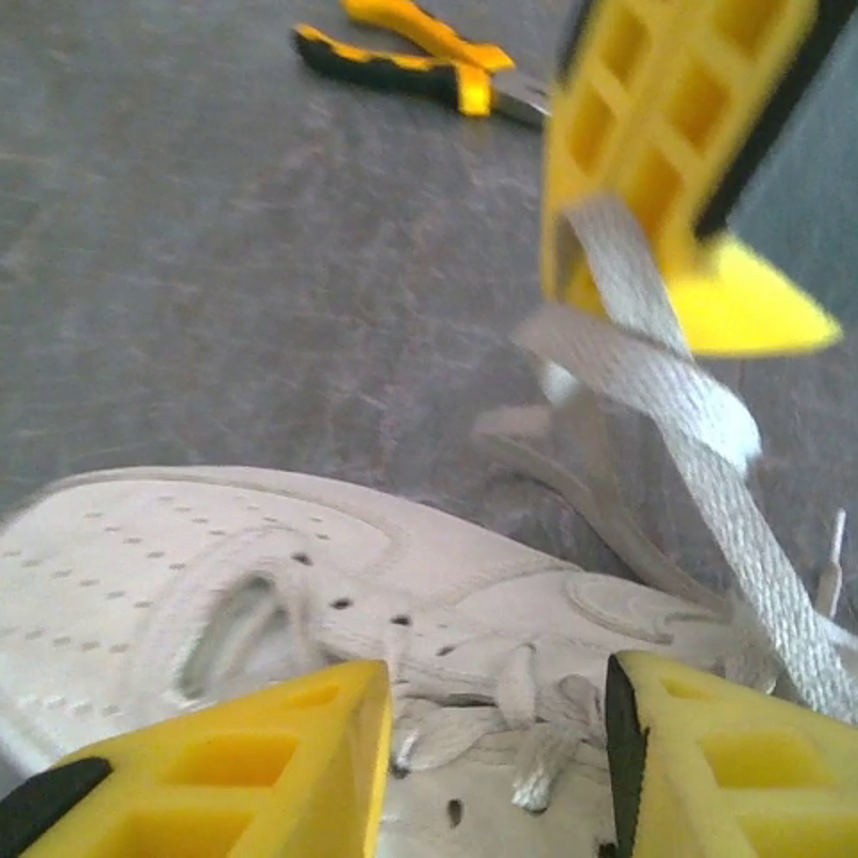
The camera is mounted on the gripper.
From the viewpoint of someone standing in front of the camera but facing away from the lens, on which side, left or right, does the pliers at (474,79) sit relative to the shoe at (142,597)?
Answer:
right
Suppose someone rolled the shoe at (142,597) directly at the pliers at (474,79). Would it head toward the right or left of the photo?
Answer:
right
